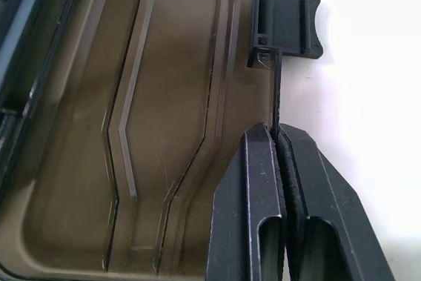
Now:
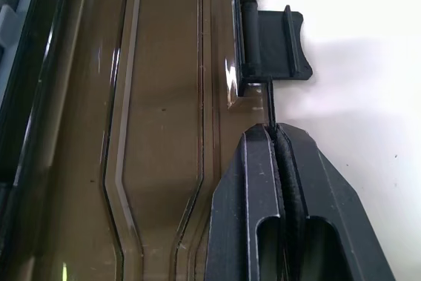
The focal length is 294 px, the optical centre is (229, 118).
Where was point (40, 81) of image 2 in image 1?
moved
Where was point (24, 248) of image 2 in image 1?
moved
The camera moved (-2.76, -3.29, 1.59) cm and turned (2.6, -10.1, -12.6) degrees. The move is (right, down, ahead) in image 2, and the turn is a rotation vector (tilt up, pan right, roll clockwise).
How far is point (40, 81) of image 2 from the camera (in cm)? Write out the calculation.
In image 1: it moved, so can't triangulate
Depth by eye: about 10.6 cm
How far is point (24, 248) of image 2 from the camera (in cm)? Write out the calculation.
In image 1: it moved, so can't triangulate
Depth by eye: about 8.9 cm
